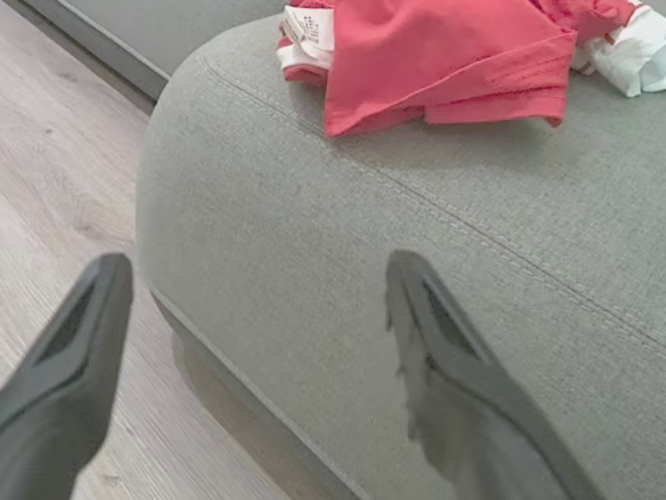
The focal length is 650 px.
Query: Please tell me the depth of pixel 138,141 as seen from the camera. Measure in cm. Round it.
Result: It's 101 cm away.
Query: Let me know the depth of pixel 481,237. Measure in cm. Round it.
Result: Approximately 39 cm.
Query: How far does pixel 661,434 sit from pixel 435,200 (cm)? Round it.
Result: About 17 cm.
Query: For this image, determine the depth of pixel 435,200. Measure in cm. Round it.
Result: Depth: 40 cm.
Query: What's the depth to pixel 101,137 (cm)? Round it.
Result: 100 cm.
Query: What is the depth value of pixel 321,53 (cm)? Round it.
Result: About 41 cm.
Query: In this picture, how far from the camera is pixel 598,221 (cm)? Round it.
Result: It's about 39 cm away.
